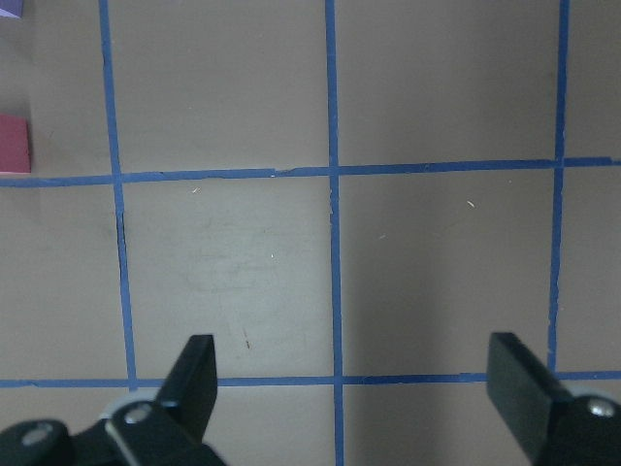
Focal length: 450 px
Prompt: What distance is there between the surface at (498, 71) and the surface at (413, 100)?
Response: about 9 cm

Prompt: I need the actual distance from the surface at (4, 151) to the surface at (440, 135), not the on-screen one.
Response: about 46 cm

Prompt: Is the separation between the surface at (4, 151) and the camera under 30 cm? Answer yes or no.
Response: no

Prompt: The surface at (247, 186) is how far from the surface at (234, 110)?
Response: about 8 cm

Prompt: Distance of the surface at (440, 135) from camera < 100 cm? Answer yes or no.
Response: yes

